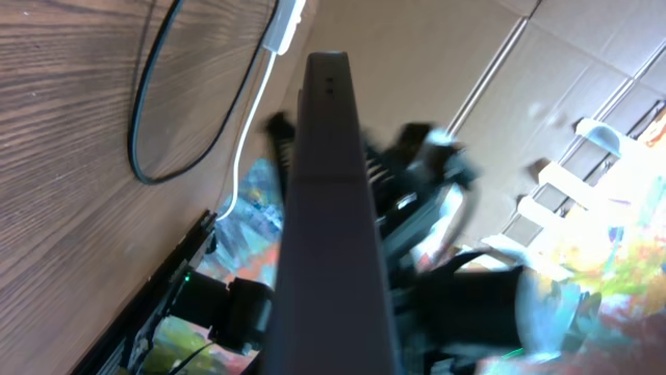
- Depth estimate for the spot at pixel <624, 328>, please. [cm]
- approximately 114.5 cm
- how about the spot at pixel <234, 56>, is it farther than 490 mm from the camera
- no
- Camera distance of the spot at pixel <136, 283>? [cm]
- approximately 37.4 cm
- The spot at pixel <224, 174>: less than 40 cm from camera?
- no
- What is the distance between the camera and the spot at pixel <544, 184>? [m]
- approximately 0.940 m
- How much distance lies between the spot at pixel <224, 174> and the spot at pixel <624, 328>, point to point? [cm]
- approximately 140.5 cm
